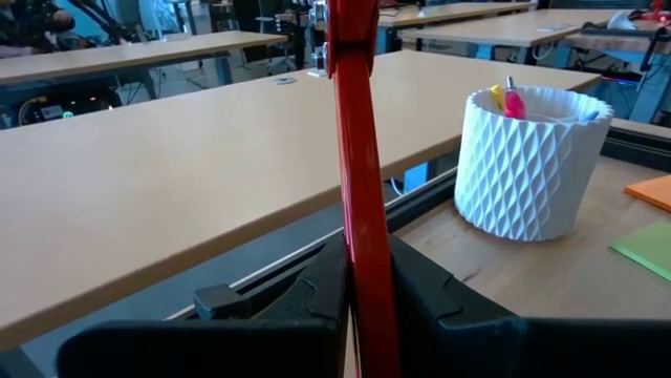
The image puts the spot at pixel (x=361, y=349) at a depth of 76 mm.
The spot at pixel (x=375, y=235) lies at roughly 84 mm from the camera.
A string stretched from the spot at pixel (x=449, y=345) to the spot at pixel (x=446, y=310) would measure 9 mm.
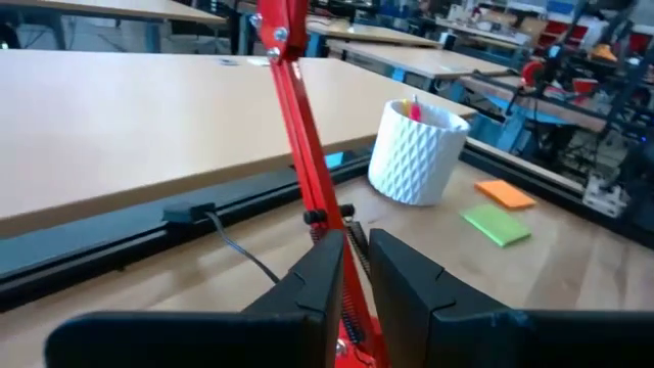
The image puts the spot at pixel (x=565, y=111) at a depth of 2011 mm.
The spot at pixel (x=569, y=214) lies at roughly 559 mm from the camera.
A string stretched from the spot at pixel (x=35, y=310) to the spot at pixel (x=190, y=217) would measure 127 mm.
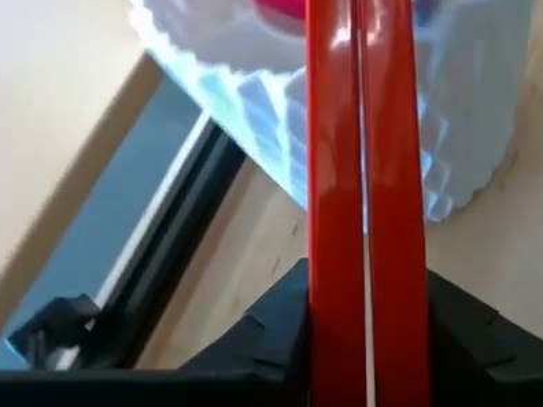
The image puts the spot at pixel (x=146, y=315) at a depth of 266 mm.
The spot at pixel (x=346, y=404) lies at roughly 75 mm from the camera.
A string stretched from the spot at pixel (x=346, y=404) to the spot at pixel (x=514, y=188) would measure 181 mm.
